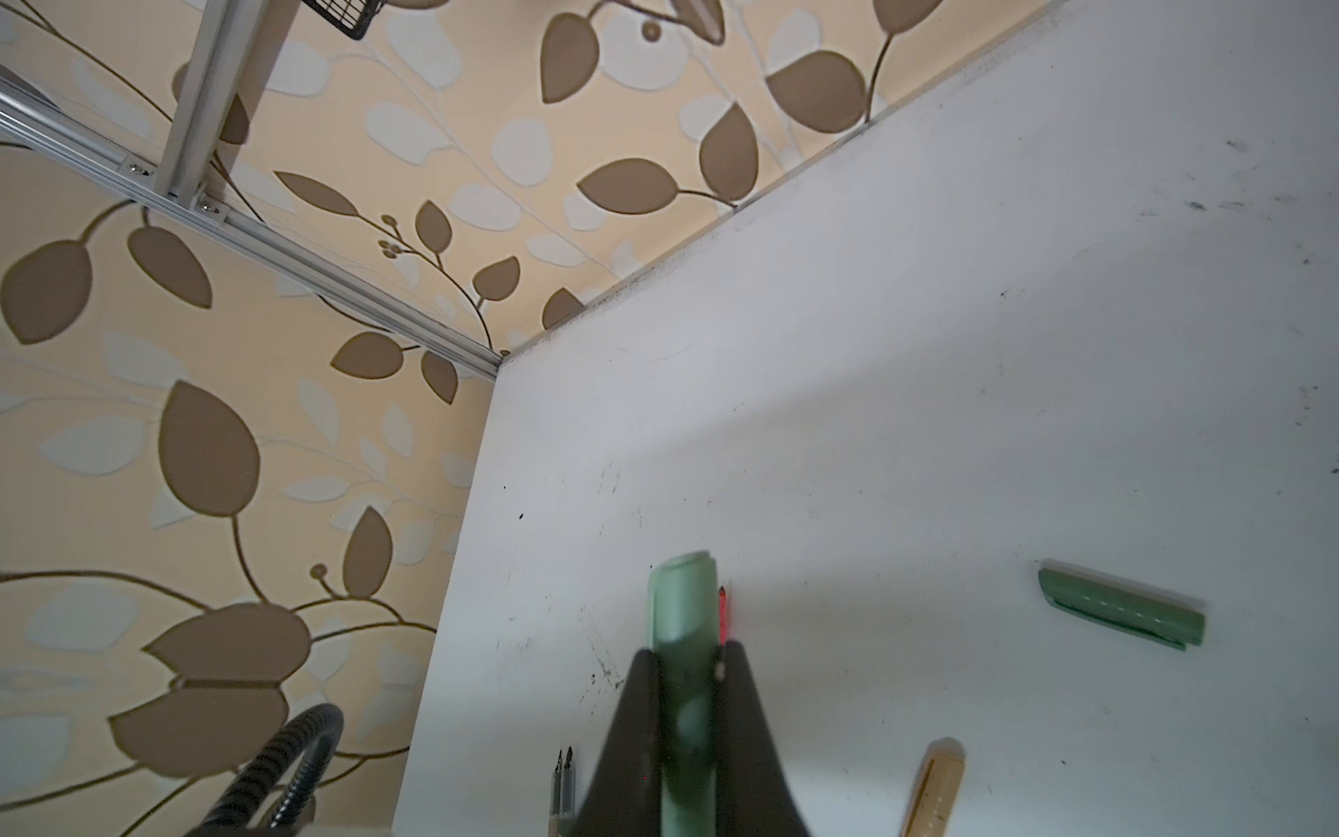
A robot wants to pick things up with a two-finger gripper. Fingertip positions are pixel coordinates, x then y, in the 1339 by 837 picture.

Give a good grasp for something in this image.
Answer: [[1011, 594], [1248, 628]]

